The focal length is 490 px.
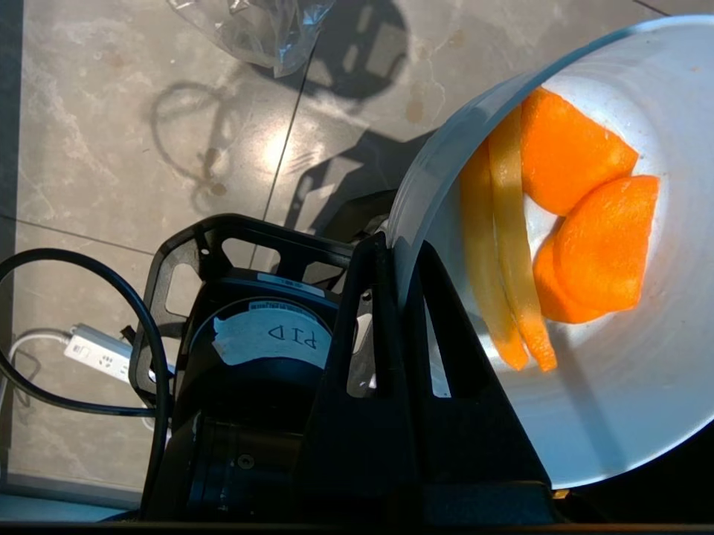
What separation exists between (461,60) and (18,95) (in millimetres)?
628

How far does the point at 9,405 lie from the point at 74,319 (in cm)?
26.7

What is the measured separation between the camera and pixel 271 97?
70.6cm

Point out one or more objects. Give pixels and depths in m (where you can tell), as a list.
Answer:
- scraps (567,223)
- dish (694,357)
- liner (262,30): 0.664 m

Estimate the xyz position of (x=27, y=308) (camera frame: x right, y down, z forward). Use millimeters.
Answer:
(-580, 73, 839)

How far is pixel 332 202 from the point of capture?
0.79 meters

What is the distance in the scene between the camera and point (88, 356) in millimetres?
864

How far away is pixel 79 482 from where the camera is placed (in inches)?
42.24

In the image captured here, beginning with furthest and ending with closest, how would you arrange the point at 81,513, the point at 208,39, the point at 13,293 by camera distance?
the point at 81,513, the point at 13,293, the point at 208,39

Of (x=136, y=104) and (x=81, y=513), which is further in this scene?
(x=81, y=513)

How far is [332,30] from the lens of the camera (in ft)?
2.21

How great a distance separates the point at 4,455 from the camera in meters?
0.99

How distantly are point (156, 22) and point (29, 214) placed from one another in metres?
0.37

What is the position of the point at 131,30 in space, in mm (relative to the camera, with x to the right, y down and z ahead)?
(-302, -318, 646)

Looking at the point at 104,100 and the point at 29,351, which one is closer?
the point at 104,100

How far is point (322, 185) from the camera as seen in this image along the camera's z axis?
777 mm

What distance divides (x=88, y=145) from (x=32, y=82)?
103mm

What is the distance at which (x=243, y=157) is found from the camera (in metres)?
0.74
